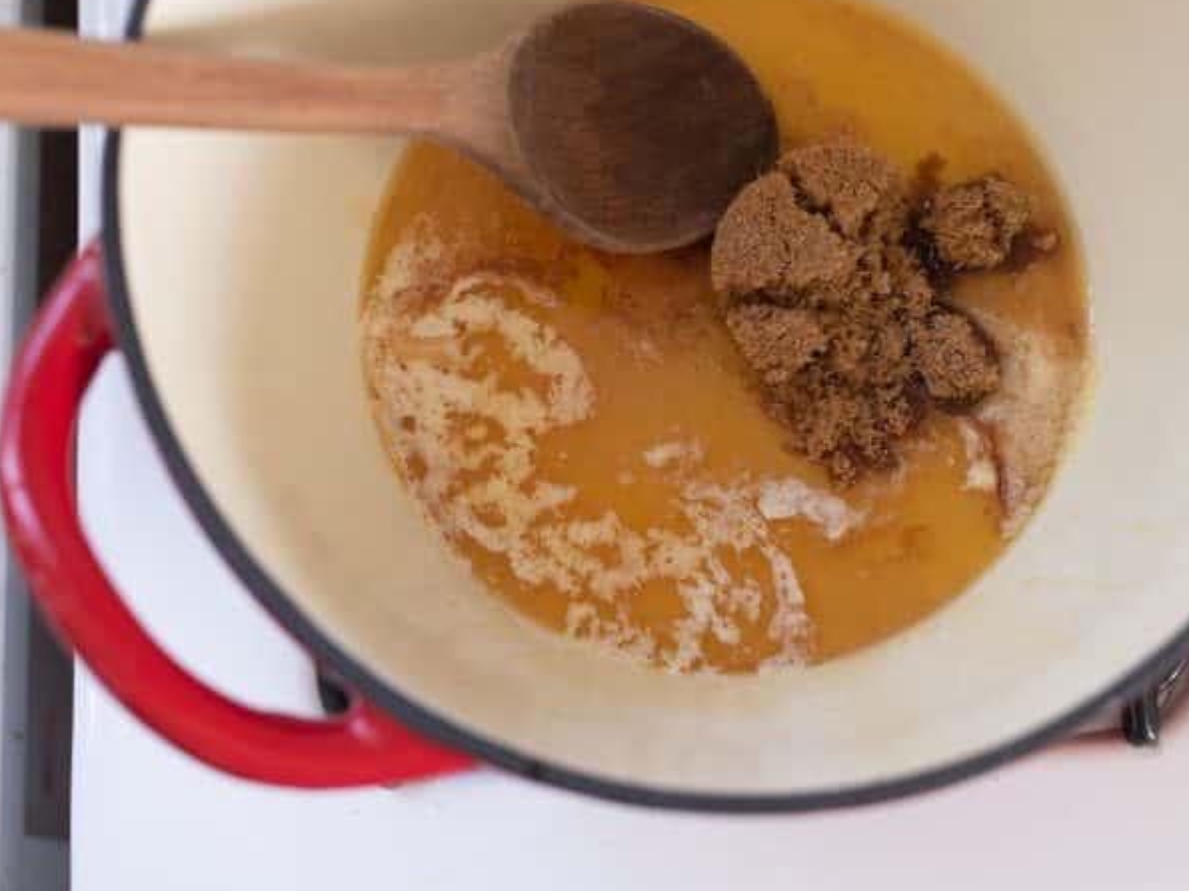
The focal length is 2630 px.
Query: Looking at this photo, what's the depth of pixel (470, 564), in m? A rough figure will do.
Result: Pixel (470, 564) sits about 0.71 m away.
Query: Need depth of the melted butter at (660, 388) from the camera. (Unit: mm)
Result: Approximately 727 mm.
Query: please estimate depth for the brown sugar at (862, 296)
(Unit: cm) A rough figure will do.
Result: Estimated at 71 cm.
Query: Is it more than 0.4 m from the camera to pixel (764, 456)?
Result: Yes
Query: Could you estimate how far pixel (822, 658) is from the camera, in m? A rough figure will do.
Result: Roughly 0.70 m from the viewpoint.
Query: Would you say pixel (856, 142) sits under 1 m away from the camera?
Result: Yes
